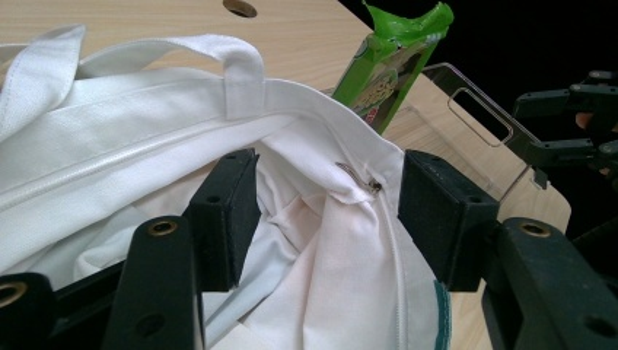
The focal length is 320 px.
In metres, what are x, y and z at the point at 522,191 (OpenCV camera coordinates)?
(0.294, 0.023, 0.433)

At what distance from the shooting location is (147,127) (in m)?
0.173

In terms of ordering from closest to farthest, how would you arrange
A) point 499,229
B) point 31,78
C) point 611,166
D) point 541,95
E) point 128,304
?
point 128,304
point 499,229
point 31,78
point 611,166
point 541,95

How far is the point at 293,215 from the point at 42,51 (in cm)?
17.8

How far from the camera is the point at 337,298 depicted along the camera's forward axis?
0.200 m

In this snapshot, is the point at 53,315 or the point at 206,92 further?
the point at 206,92

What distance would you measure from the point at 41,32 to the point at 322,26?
367 millimetres

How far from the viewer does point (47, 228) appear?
0.487 feet

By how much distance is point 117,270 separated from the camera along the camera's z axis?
2.76 inches

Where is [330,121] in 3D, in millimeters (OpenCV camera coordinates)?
(14, -35, 208)

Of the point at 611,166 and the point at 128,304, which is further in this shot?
the point at 611,166

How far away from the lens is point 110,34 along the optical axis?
0.311 metres

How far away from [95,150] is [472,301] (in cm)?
31.3

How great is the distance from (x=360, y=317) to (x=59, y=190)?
0.582 ft

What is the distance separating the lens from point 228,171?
0.094m

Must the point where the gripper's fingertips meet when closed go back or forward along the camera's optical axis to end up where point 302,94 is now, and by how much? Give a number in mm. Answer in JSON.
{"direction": "forward", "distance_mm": 81}

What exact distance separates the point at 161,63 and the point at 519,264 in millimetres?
341

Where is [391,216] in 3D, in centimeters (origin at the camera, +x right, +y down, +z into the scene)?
(5.1, 2.6, 19.7)

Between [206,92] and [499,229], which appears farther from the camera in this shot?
[206,92]

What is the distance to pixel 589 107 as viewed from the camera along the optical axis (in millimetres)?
272

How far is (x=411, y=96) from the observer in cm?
47.0

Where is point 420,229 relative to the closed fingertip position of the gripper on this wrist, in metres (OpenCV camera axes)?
(0.025, 0.015, -0.013)

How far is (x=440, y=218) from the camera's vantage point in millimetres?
86

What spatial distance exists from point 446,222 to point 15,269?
7.36 inches

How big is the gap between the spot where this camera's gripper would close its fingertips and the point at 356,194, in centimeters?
9.3

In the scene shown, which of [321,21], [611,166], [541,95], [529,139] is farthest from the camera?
[321,21]

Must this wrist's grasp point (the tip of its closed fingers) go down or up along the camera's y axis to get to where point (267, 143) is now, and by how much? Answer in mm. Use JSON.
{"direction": "up", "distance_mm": 24}
